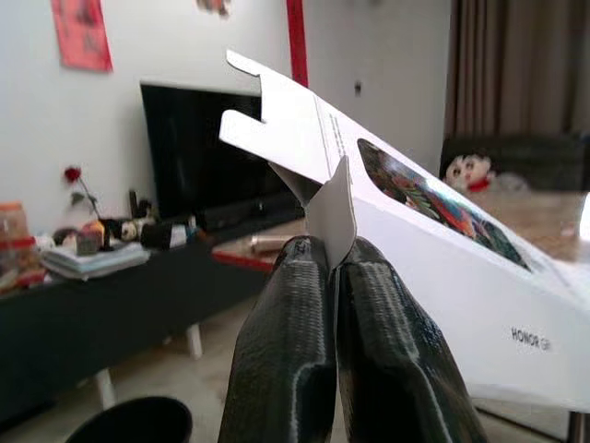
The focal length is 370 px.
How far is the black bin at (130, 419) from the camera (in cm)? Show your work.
Physical span ≈ 24.5 cm
Endpoints: (89, 419), (192, 419)
Span in the image = 192 − 89 = 103 px
Distance from the camera = focal length × physical span / span in the image = 370 × 24.5 / 103 = 88.0 cm
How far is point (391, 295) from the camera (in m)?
0.066
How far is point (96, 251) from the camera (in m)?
1.108
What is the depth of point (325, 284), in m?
0.070
